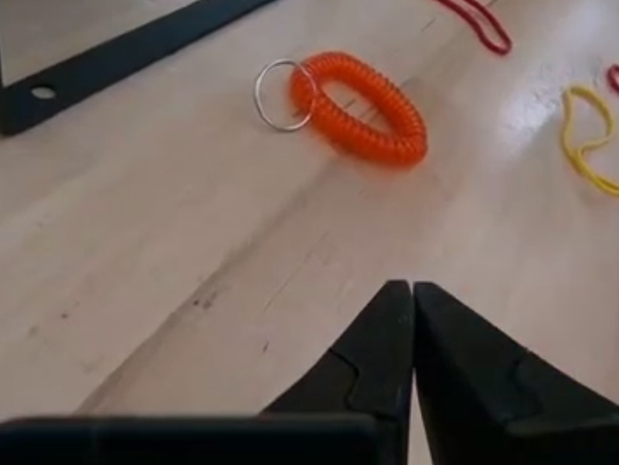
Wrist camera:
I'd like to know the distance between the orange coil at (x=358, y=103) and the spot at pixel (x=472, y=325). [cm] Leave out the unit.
15.8
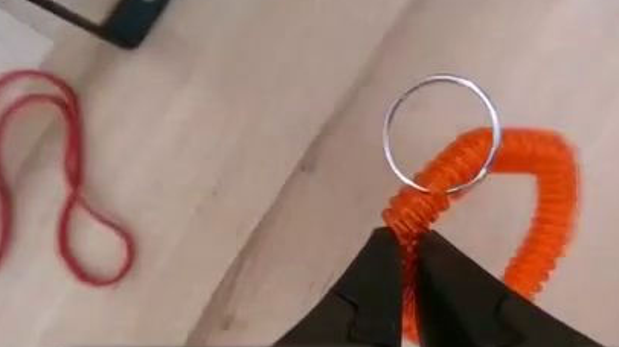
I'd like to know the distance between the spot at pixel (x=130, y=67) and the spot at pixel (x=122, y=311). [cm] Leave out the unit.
8.4
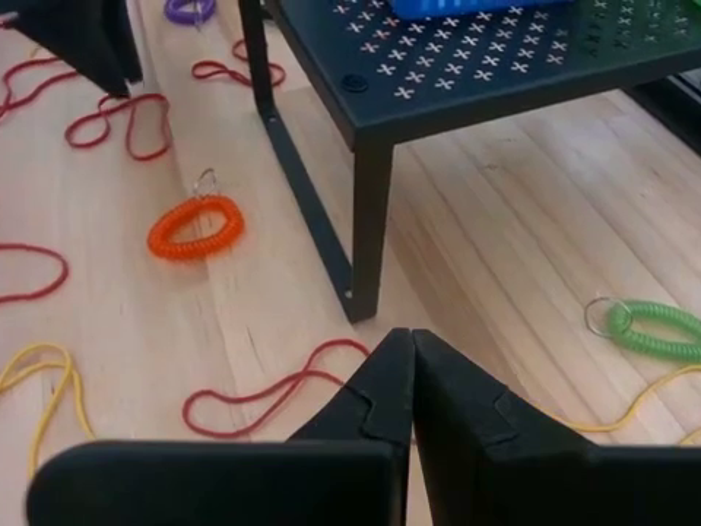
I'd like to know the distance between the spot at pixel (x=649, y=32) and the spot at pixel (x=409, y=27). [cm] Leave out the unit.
10.0
